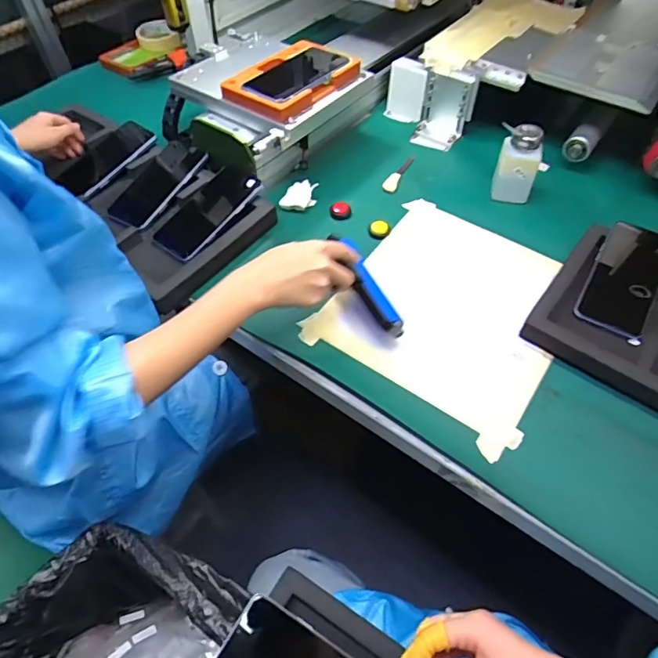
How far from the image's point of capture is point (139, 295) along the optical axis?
21.39 inches

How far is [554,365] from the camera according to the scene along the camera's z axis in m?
0.563

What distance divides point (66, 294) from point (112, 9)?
1.098 meters

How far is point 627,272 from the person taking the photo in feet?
3.171

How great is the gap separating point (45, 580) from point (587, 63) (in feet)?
3.462

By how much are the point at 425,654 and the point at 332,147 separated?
733mm

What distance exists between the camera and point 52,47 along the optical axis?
3.617 feet

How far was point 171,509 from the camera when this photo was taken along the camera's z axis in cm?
69.0

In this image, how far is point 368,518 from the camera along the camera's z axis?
1.126m

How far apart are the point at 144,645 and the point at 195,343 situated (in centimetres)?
46.9

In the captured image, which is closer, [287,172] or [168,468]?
[168,468]

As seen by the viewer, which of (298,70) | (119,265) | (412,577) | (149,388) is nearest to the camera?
(149,388)

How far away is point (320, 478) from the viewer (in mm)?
1159

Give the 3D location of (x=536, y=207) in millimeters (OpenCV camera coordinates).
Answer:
(319, -188, 740)

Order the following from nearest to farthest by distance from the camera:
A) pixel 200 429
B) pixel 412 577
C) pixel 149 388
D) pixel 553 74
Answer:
pixel 149 388 < pixel 200 429 < pixel 553 74 < pixel 412 577

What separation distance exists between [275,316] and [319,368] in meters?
0.105

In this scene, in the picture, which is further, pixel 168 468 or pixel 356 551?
pixel 356 551

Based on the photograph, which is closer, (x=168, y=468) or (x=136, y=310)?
(x=136, y=310)

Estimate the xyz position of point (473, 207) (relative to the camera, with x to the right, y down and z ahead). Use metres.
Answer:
(0.239, -0.202, 0.794)

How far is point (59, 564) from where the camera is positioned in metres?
0.541

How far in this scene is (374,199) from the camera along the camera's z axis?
752mm

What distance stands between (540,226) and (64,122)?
763 mm

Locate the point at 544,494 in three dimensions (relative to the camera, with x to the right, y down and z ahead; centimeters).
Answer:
(21.0, 16.2, 46.8)
